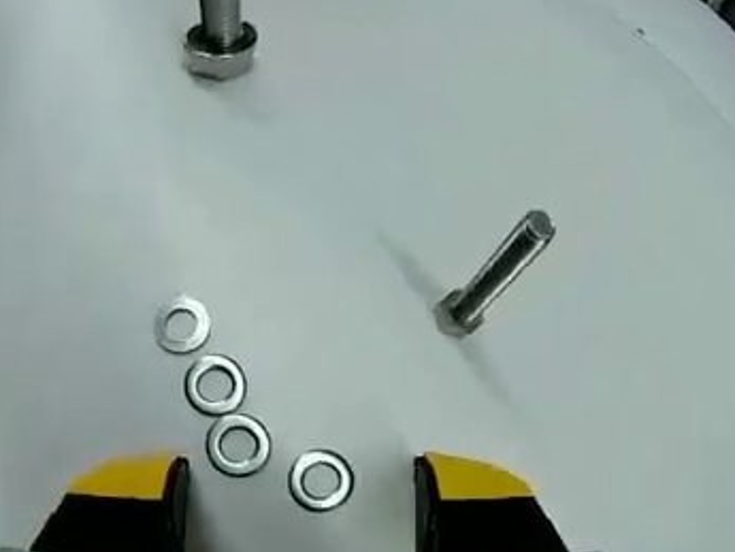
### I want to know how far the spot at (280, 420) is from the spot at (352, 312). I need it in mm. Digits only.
45

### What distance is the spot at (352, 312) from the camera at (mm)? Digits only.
155

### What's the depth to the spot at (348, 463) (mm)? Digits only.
131

